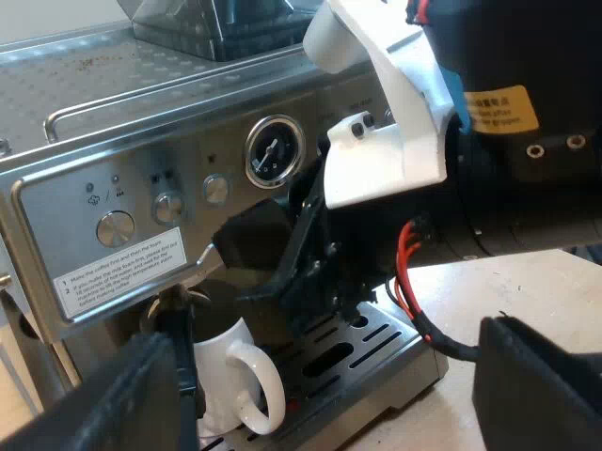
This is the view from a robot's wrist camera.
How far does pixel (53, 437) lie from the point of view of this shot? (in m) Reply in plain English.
From where the picture was taken, pixel (53, 437) is about 0.078 metres away.
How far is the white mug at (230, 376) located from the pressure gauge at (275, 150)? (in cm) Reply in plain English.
The straight-line distance between the white mug at (230, 376) and the pressure gauge at (275, 150) is 17.6 centimetres.
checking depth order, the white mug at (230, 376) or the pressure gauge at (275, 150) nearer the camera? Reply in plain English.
Comparing the white mug at (230, 376) with the pressure gauge at (275, 150), the nearer to the camera is the pressure gauge.
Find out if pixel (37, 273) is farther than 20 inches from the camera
No.
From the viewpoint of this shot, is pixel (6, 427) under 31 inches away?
Yes.
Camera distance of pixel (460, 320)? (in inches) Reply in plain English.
The distance from the camera to pixel (460, 320) is 24.7 inches.
